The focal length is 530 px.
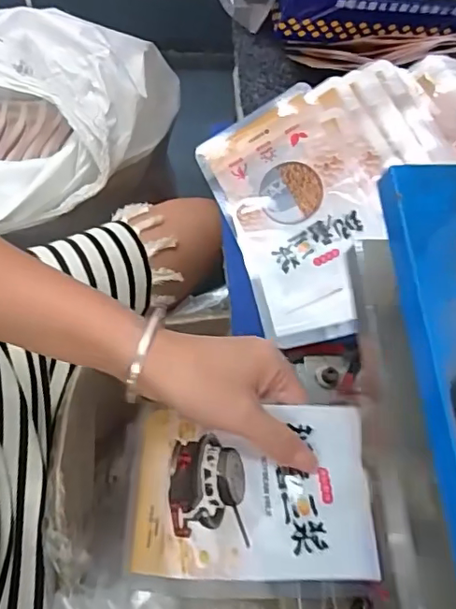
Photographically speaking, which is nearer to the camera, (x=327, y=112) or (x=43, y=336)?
(x=43, y=336)

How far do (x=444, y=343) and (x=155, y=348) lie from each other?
181 mm

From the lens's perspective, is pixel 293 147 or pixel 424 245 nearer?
pixel 424 245

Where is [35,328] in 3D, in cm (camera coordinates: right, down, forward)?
(-12.1, 1.3, 32.8)

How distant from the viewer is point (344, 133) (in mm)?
410

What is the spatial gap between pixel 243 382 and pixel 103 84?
0.495 meters

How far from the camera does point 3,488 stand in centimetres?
44.1

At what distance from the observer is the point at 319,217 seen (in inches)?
16.32

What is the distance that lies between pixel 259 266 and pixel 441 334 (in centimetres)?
23.4

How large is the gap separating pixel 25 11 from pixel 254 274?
0.499 meters

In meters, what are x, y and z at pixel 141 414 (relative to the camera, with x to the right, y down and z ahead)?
(-0.116, 0.137, 0.716)

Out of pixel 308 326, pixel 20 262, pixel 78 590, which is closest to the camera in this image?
pixel 20 262

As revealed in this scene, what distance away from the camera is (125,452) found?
695mm

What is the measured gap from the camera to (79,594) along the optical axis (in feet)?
1.504

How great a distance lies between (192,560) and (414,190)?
0.801 feet

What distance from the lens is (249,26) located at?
500 mm

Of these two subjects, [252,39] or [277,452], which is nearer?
[277,452]

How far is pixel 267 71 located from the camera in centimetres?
49.8

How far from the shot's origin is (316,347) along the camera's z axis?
42.2 centimetres

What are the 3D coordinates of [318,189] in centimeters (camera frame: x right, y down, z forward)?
(7.0, -9.4, 41.7)

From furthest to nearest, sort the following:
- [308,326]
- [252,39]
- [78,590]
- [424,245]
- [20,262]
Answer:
[252,39] → [78,590] → [308,326] → [20,262] → [424,245]

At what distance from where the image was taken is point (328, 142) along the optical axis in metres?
0.413

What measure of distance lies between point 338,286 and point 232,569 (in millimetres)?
196
